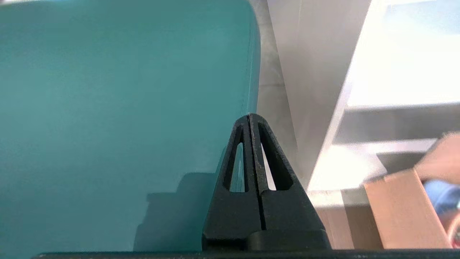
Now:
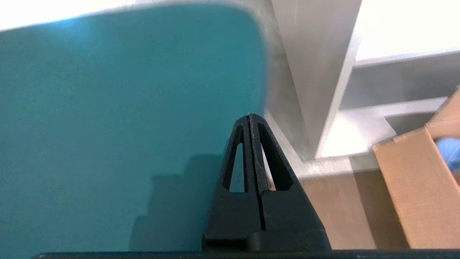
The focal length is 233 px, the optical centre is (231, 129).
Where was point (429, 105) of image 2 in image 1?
[420, 145]
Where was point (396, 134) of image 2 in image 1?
[387, 173]
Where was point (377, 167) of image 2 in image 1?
[367, 203]
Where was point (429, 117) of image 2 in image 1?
[418, 158]
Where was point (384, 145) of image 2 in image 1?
[374, 182]
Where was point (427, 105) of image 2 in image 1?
[417, 145]
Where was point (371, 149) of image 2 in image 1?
[362, 185]
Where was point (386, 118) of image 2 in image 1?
[378, 155]
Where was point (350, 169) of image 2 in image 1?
[341, 203]
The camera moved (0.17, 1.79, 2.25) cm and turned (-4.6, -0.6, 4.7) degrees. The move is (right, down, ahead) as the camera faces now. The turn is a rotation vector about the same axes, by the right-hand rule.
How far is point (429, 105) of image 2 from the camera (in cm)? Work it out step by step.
Match in image 1: (420, 145)
Lens distortion: small
Corrected for the turn = (420, 145) rotated by (4.6, 0.6, -4.7) degrees = (424, 111)
Disparity in y = 111 - 105 = 6 px, too small to triangulate
Depth by eye ≈ 67.3 cm
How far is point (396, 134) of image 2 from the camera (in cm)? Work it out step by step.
Match in image 1: (387, 173)
Lens distortion: small
Corrected for the turn = (387, 173) rotated by (4.6, 0.6, -4.7) degrees = (391, 141)
Disparity in y = 141 - 134 = 7 px, too small to triangulate
Depth by eye ≈ 63.9 cm
